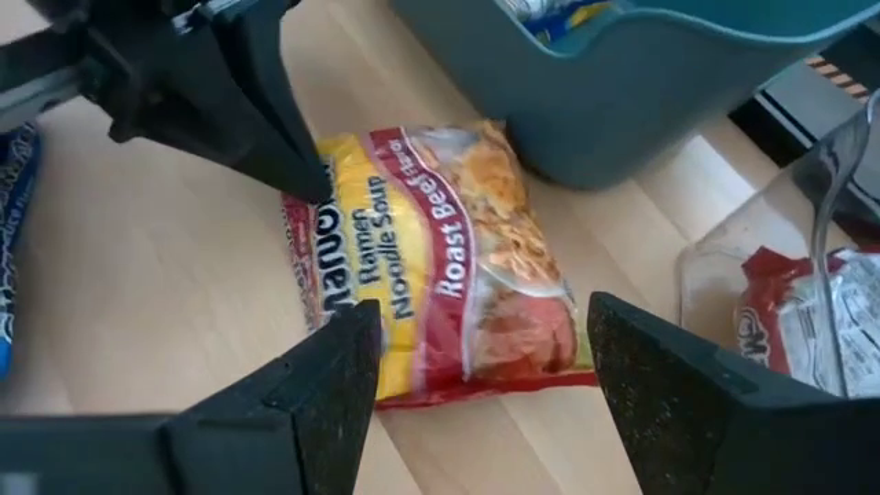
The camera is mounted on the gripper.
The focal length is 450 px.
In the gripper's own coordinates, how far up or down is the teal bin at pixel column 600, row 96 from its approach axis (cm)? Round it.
It's 5 cm up in the gripper's frame.

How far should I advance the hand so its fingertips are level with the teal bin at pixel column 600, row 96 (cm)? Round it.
Something like 10 cm.

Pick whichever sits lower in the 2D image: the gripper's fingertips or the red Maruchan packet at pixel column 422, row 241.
The gripper's fingertips are lower in the 2D image.

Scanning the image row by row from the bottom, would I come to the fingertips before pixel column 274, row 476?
No.

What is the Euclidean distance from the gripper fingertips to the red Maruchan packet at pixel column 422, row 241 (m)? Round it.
About 0.07 m.

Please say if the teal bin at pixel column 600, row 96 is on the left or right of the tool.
Right, that's it.

